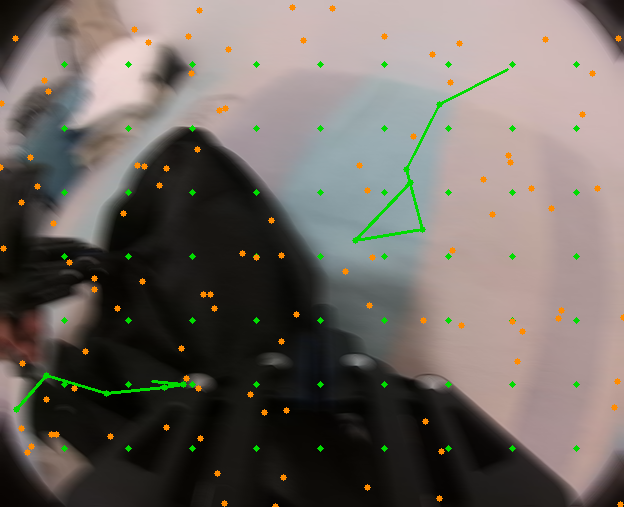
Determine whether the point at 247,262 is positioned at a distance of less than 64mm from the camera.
no
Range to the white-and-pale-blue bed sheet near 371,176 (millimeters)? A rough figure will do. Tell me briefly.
Roughly 203mm.
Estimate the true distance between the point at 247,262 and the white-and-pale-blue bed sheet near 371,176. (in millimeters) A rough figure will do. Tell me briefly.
Straight line: 131mm.
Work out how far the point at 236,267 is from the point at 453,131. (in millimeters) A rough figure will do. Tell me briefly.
256mm
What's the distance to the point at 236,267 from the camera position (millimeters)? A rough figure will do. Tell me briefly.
Roughly 147mm.
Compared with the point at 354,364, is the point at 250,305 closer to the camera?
no
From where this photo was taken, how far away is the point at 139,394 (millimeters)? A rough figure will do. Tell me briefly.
It's roughly 129mm from the lens.
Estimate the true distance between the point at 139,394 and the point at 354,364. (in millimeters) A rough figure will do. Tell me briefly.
About 189mm.
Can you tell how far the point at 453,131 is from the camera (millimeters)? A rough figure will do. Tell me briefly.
Close to 207mm.
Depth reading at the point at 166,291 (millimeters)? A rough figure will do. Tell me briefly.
It's about 146mm away.
